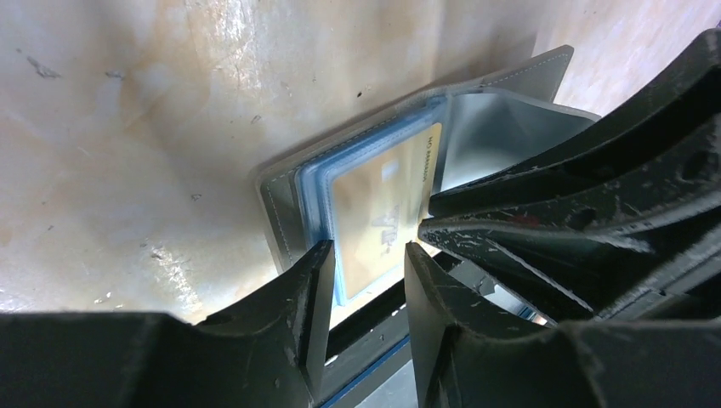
Depth to the surface at x=572, y=41, please. A rough figure will do.
Answer: I'd estimate 21 centimetres.
the surface at x=316, y=240 vs the surface at x=387, y=340, which is further away
Answer: The surface at x=387, y=340.
Depth estimate for the surface at x=421, y=93, please. A rough figure will do.
Answer: I'd say 15 centimetres.
How far is the surface at x=545, y=148 from where the picture was taken? A rough figure will do.
Answer: Around 16 centimetres.
The surface at x=555, y=303 is how far from the camera? A rough figure will do.
Answer: Maybe 15 centimetres.
What depth would a depth sensor at the camera report for the surface at x=106, y=74? A rough figure will do.
Answer: Estimated at 8 centimetres.
